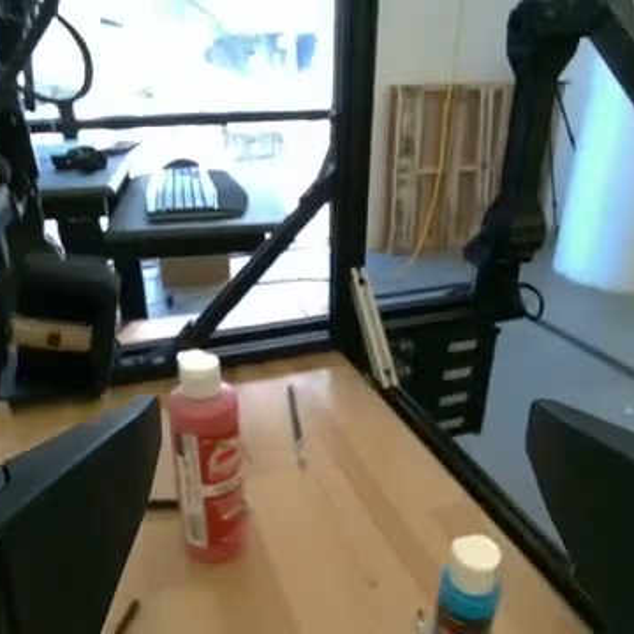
### Question for the scene: gripper goes 10 cm ahead in its facing direction — is the pink bottle at pixel <203, 407> still beyond it?
yes

### Please report the left/right offset of the pink bottle at pixel <203, 407> from the gripper. Tell me briefly.
Probably 6.9 cm left.

### What about the blue bottle at pixel <469, 578>, within 55 cm of the jaw tips?
yes

